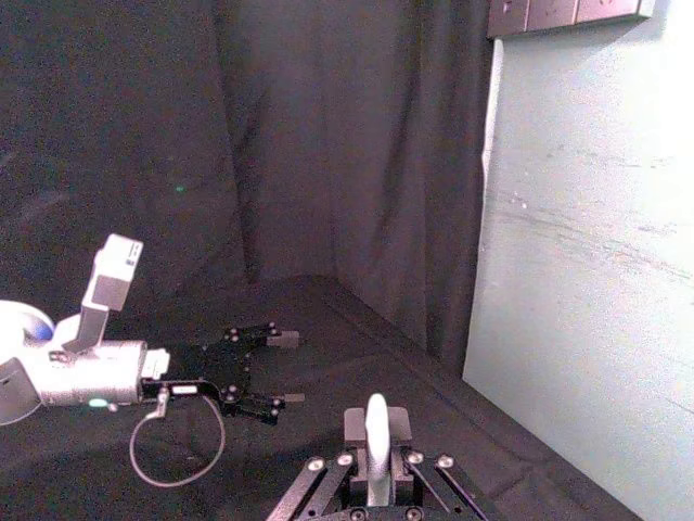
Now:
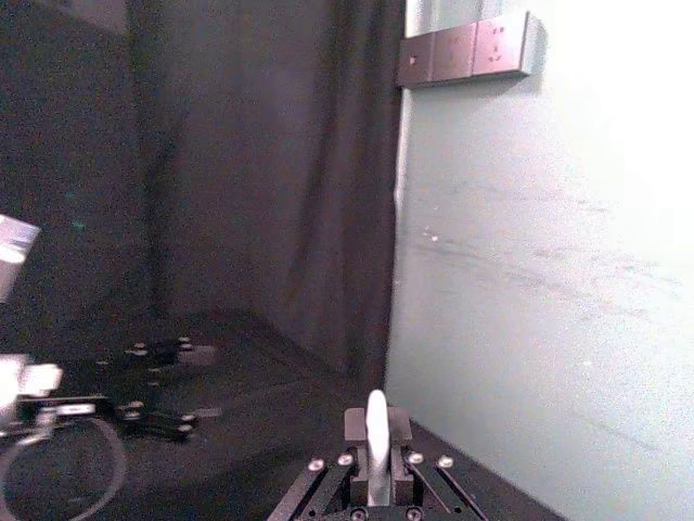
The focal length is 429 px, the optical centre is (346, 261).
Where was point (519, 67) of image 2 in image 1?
[637, 10]
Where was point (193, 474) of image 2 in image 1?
[284, 442]
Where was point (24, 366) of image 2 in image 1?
[142, 351]
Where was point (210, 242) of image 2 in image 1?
[295, 212]
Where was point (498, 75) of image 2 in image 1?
[609, 20]
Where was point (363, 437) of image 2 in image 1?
on the gripper
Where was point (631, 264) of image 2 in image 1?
out of view
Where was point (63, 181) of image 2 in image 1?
[162, 162]
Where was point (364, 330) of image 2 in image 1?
[446, 296]
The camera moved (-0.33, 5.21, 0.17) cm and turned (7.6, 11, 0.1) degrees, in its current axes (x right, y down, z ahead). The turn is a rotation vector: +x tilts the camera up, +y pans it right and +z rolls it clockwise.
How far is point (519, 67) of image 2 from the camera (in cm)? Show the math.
Match in image 1: (637, 10)
Lens distortion: small
Without the rotation = (637, 10) rotated by (-7.6, -11, -0.1) degrees = (516, 101)
Disparity in y = 101 - 67 = 34 px
Pixels from centre = 101 - 261 = -160 px
Depth = (focal length * move down - pixels from centre * move ahead) / disparity = (429 * 5.21 - (-160) * 0.17) / 34 = (2235.09 - (-27.2)) / 34 = 2262.29 / 34 = 66.5 cm
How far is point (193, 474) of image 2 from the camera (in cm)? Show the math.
Match in image 1: (284, 442)
Lens distortion: small
Without the rotation = (284, 442) rotated by (-7.6, -11, -0.1) degrees = (189, 525)
Disparity in y = 525 - 474 = 51 px
Pixels from centre = 525 - 261 = 264 px
Depth = (focal length * move down - pixels from centre * move ahead) / disparity = (429 * 5.21 - 264 * 0.17) / 51 = (2235.09 - 44.88) / 51 = 2190.21 / 51 = 42.9 cm
